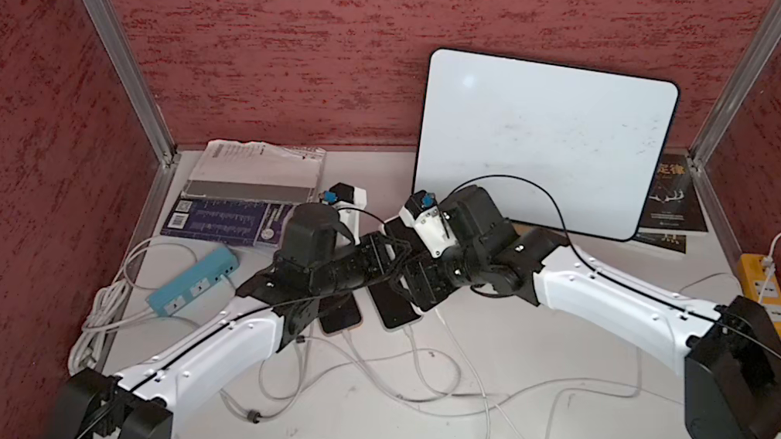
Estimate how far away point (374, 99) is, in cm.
116.9
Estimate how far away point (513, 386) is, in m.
0.894
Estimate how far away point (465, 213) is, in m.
0.685
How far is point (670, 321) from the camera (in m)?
0.504
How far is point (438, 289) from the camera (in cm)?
76.9
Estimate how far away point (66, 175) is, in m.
0.921
